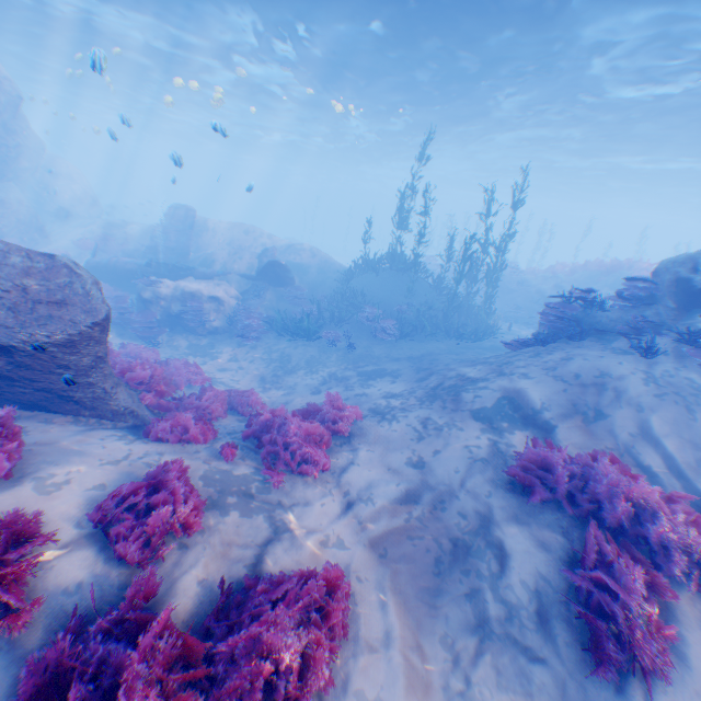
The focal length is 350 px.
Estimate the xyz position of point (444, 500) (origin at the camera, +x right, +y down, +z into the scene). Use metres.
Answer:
(1.51, 2.41, 5.65)

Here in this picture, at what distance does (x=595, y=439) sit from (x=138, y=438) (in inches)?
323

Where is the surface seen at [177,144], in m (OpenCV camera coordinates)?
(-27.41, -32.80, 55.69)

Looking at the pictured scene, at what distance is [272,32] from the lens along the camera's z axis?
696 inches

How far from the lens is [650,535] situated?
4457 mm

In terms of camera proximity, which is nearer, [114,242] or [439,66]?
[439,66]

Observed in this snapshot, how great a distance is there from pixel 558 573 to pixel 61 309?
8.59 metres

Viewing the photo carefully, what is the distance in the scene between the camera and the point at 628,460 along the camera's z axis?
239 inches

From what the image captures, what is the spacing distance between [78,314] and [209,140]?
53.7m

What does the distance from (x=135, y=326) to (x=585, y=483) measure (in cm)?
1594

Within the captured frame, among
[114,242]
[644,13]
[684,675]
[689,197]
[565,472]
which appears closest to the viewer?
[684,675]

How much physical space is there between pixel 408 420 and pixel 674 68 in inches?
820

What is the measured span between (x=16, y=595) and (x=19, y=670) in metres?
0.53

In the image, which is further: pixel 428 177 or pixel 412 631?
pixel 428 177

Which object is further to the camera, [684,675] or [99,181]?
[99,181]

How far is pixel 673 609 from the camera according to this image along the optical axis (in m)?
4.21

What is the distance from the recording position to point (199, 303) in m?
15.2

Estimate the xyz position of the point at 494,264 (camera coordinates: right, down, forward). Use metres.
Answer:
(6.69, -3.99, 16.28)

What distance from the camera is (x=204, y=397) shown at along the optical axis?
8.46m

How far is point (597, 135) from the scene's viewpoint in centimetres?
2517

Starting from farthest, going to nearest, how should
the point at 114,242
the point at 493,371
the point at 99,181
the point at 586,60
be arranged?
1. the point at 99,181
2. the point at 114,242
3. the point at 586,60
4. the point at 493,371

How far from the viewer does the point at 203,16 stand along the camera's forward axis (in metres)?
17.2

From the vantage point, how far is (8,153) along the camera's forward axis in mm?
20234
